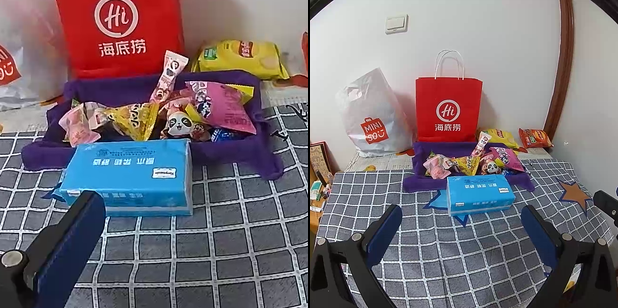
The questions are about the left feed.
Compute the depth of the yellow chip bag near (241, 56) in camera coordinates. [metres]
0.569 metres
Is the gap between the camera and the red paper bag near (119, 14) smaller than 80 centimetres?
yes
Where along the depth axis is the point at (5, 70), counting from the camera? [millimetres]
581 millimetres
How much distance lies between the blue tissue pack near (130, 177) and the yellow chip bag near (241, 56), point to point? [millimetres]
361 millimetres
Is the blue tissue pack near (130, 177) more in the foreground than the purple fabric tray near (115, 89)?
yes
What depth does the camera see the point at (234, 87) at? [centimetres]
42.2 centimetres
